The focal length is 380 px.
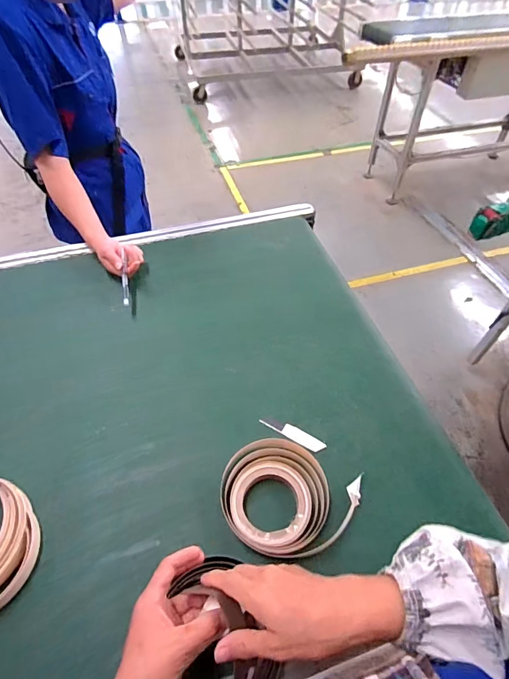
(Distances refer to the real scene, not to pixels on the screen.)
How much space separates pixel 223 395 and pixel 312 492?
22.3 cm

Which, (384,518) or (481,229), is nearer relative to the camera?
(384,518)

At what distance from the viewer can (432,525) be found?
1.231 feet

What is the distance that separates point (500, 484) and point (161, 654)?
1.72m

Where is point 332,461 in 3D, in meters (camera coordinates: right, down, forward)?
(0.118, 0.183, 0.566)

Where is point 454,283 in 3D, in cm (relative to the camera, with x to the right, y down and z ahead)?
(122.3, -34.5, 230.4)

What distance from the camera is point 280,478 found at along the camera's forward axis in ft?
1.76

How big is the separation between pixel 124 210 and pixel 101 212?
8.3cm

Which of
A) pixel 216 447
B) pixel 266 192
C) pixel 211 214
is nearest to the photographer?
pixel 216 447

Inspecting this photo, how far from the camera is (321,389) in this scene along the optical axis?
64.5 cm

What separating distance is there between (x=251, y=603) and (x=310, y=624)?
2.10 inches

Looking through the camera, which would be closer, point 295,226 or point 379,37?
point 295,226

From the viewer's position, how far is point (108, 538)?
50.6 centimetres

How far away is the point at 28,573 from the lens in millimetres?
478

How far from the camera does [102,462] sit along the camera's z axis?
1.882 ft

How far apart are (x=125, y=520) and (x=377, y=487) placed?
14.07 inches

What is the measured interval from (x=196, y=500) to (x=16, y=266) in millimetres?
657

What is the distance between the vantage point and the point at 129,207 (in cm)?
113.9

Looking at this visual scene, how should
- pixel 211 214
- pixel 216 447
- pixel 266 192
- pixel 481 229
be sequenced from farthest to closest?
1. pixel 266 192
2. pixel 211 214
3. pixel 481 229
4. pixel 216 447

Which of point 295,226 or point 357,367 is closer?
point 357,367

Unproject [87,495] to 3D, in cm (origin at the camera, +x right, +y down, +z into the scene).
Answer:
(-23.8, 22.3, 53.7)

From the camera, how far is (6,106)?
2.581ft

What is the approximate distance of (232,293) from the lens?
30.79 inches
